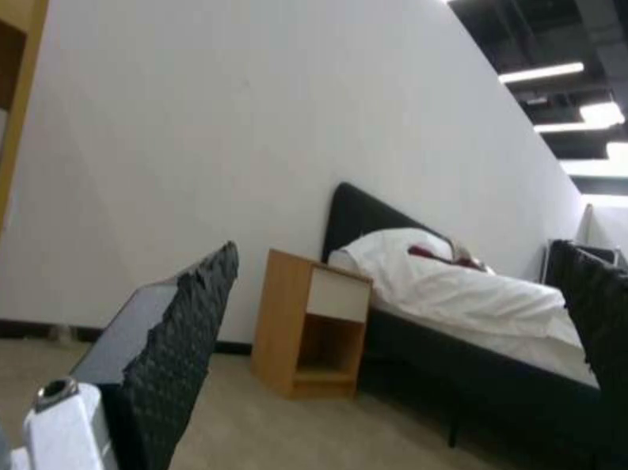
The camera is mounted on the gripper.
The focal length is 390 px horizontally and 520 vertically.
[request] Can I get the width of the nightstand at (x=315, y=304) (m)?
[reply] 0.46 meters
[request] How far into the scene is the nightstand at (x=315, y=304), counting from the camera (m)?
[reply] 1.49 meters
